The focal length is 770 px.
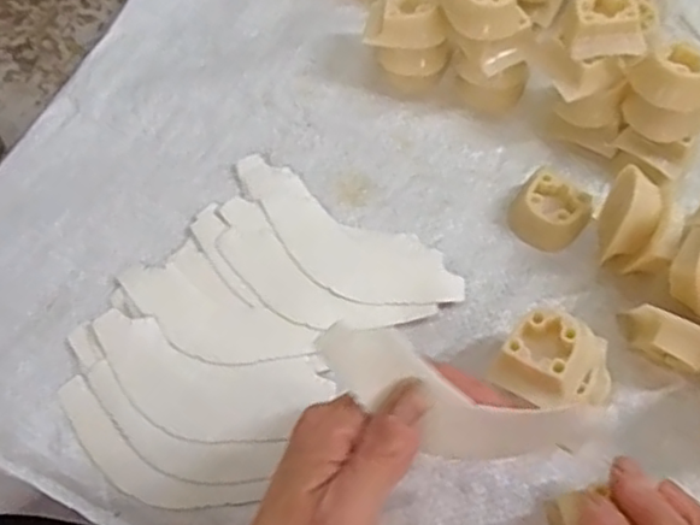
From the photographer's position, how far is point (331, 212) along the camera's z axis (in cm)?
42.3

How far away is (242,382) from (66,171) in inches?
6.37

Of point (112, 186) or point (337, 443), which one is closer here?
point (337, 443)

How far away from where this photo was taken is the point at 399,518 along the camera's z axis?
0.350 meters

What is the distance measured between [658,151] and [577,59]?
65mm

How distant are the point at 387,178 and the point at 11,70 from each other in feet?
0.795

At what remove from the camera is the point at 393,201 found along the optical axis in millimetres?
426

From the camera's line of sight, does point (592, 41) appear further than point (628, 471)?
Yes

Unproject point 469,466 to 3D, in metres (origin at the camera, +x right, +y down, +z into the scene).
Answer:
(0.056, 0.096, 0.361)

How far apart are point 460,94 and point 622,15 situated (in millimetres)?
101

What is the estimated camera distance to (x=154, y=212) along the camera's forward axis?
42.3 cm

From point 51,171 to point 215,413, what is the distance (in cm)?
17.1

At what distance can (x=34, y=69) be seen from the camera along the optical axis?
1.553ft

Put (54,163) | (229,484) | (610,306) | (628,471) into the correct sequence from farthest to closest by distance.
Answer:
1. (54,163)
2. (610,306)
3. (229,484)
4. (628,471)

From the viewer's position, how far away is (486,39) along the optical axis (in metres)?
0.413

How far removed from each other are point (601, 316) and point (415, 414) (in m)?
0.165

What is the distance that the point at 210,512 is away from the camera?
0.353 meters

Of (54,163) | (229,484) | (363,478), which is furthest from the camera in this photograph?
(54,163)

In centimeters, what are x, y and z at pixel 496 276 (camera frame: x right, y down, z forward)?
(7.7, 0.7, 40.2)

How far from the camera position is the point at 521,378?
0.345 metres

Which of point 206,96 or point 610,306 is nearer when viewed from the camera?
point 610,306

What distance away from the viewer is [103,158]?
0.435 metres

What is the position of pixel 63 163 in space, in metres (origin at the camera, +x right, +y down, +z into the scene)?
(-0.161, -0.056, 0.432)
